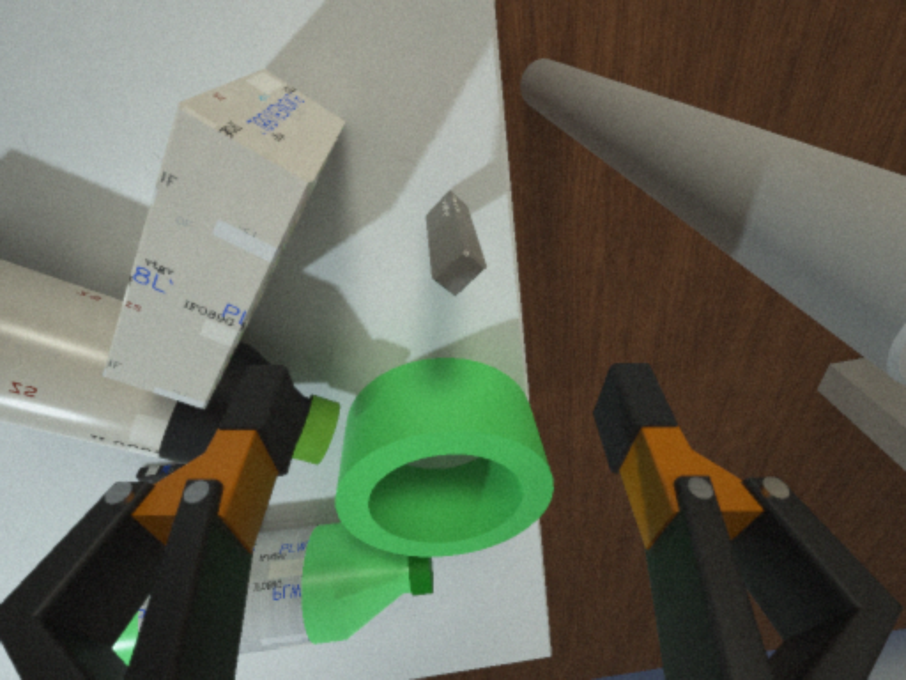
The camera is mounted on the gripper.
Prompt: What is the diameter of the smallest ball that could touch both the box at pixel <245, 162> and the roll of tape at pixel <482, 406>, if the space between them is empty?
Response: 67 millimetres

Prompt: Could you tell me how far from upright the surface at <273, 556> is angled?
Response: 4°

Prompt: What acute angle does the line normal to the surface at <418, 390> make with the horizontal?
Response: 0°

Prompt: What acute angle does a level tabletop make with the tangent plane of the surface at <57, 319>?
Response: 74°

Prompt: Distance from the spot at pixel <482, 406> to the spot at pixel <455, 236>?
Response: 88 millimetres

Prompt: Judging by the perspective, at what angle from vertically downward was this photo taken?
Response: 38°

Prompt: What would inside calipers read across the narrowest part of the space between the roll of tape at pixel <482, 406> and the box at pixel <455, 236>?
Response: 68 millimetres

